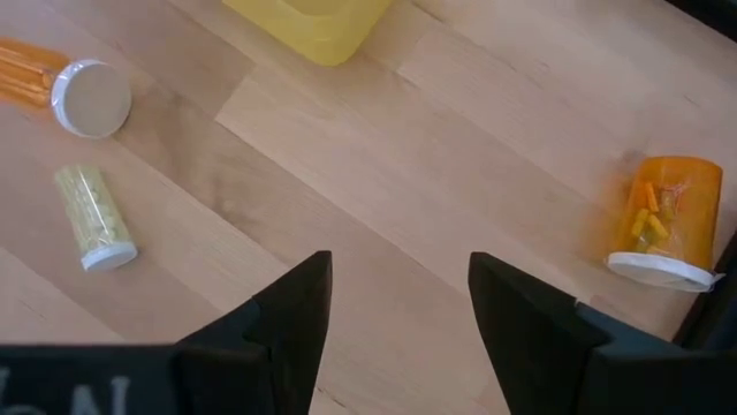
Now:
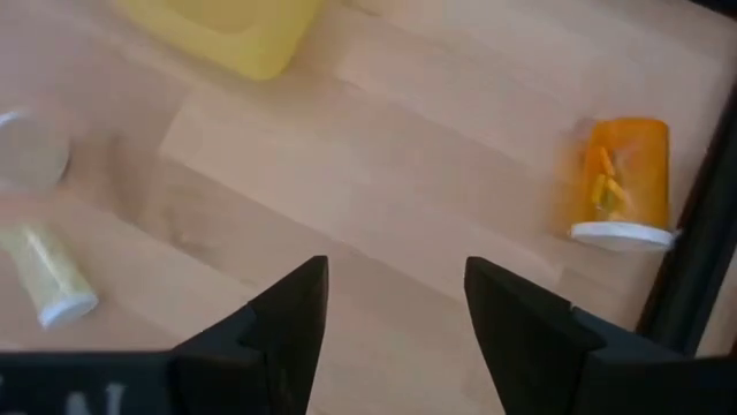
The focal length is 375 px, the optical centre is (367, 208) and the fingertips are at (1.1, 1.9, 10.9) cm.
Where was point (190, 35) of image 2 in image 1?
[269, 13]
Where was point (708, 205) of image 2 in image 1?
out of view
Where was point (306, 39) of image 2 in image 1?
[373, 34]
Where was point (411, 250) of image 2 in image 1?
[441, 249]
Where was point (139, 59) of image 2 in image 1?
[211, 30]
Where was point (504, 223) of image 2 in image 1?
[540, 240]
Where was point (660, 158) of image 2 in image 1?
[710, 200]
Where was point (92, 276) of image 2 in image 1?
[134, 229]
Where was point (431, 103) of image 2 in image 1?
[483, 111]
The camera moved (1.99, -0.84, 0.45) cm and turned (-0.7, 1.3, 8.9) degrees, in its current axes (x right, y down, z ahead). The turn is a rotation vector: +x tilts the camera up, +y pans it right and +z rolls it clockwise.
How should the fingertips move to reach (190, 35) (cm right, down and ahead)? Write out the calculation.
Match in image 1: (269, 13)
Lens distortion: small
Corrected for the turn = (269, 13) rotated by (0.7, -1.3, -8.9) degrees = (229, 24)
Parallax in x = 229 - 190 = 39 px
Pixels from centre = 229 - 367 = -138 px
Depth = (focal length * move right - pixels from centre * move ahead) / parallax = (375 * 1.99 - (-138) * 0.45) / 39 = (746.25 - (-62.1)) / 39 = 808.35 / 39 = 20.7 cm
Right of the camera ≈ -9.9 cm
Down from the camera ≈ -9.7 cm
From the fingertips = (right, down, depth) - fingertips = (-9.9, -9.7, 20.7) - (1.1, 1.9, 10.9) = (-11.0, -11.6, 9.8) cm
Between the fingers? no
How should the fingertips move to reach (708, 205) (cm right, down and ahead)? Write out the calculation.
Match in image 1: out of view, so can't triangulate
Depth ≈ 22.8 cm
Right of the camera ≈ 21.1 cm
Down from the camera ≈ -0.2 cm
From the fingertips = (right, down, depth) - fingertips = (21.1, -0.2, 22.8) - (1.1, 1.9, 10.9) = (20.0, -2.1, 11.9) cm
Between the fingers? no
